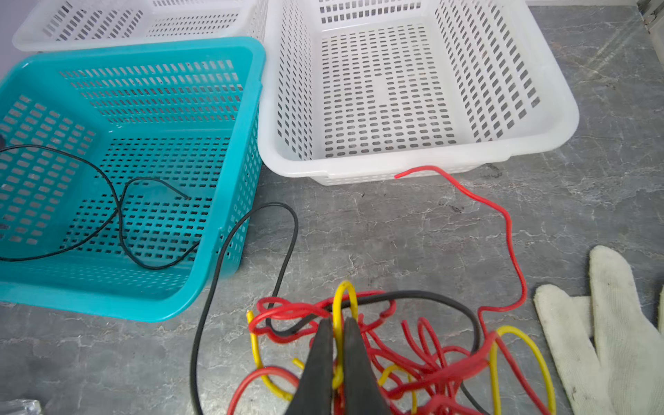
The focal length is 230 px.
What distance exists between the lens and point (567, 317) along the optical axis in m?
0.216

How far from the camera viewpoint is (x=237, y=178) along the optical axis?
0.623 ft

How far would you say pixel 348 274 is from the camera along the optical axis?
258mm

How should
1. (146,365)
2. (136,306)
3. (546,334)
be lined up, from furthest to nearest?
(146,365) > (546,334) > (136,306)

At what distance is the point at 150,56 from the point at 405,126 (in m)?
0.320

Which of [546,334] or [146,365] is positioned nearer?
[546,334]

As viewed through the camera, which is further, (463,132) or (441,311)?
(463,132)

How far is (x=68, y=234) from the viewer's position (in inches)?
12.46

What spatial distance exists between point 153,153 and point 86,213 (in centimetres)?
11.7

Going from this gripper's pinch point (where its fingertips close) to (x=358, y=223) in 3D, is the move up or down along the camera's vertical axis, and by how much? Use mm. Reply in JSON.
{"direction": "up", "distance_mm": 24}

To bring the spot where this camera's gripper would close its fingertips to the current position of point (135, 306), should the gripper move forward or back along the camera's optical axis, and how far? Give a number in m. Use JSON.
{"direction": "forward", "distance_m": 0.067}

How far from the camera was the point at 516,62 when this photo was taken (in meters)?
0.227

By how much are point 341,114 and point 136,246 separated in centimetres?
31.4

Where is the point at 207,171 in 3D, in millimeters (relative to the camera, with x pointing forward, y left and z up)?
(323, 178, 36)

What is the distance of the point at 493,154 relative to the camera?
0.178m

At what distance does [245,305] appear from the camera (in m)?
0.259

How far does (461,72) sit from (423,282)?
25.8 centimetres

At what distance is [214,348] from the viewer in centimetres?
24.6

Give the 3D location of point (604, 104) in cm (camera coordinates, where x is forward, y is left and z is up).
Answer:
(29.9, -34.7, 11.4)

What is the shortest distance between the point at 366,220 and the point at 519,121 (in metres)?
0.176

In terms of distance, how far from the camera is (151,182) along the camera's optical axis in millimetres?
330

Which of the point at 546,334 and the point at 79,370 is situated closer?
the point at 546,334

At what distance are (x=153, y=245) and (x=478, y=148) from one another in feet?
1.219

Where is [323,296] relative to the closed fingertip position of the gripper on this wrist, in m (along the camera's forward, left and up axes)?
(0.159, 0.012, -0.048)

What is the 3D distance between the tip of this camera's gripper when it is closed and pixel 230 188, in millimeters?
137

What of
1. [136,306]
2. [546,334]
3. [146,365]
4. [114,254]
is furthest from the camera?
[114,254]

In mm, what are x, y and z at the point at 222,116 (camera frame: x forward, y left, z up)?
(329, 160, 110)
